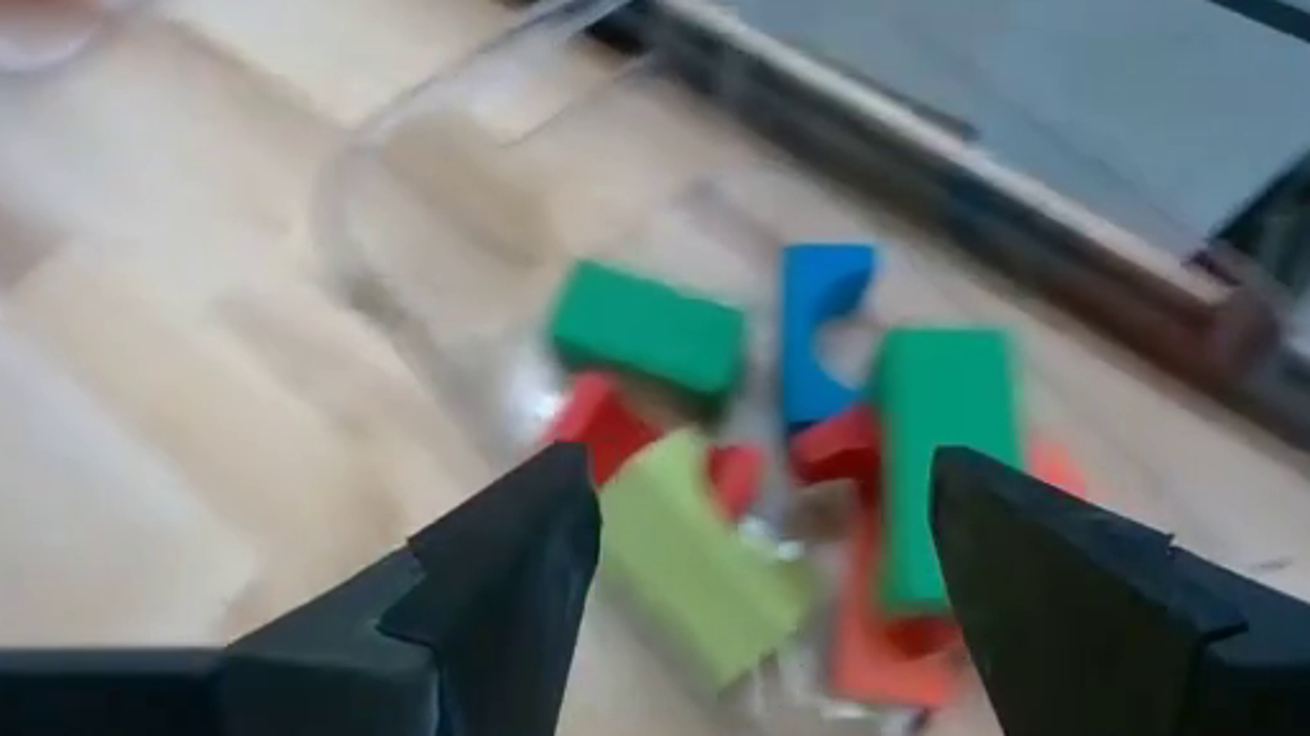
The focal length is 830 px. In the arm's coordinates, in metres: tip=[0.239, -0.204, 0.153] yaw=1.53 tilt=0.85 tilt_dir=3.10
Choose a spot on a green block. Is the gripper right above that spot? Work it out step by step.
Green block: at (718, 594)
Spot straight below the gripper: (737, 625)
Gap right in the picture ≈ -0.004 m
Gap up in the picture ≈ 0.008 m
Picture right, in the arm's axes = (cos(yaw), sin(yaw)) = (cos(1.53), sin(1.53)) = (0.041, 0.999)
Picture up, in the arm's axes = (-sin(yaw), cos(yaw)) = (-0.999, 0.041)
Move = gap right * picture right + gap up * picture up = -0.004 * (0.041, 0.999) + 0.008 * (-0.999, 0.041) = (-0.008, -0.004) m
New position = tip + move = (0.239, -0.204) + (-0.008, -0.004) = (0.231, -0.208) m
Distance to move = sqrt((-0.008)^2 + (-0.004)^2) = 0.009 m
Lined up (within 0.02 m)? 0.009 < 0.02, so yes
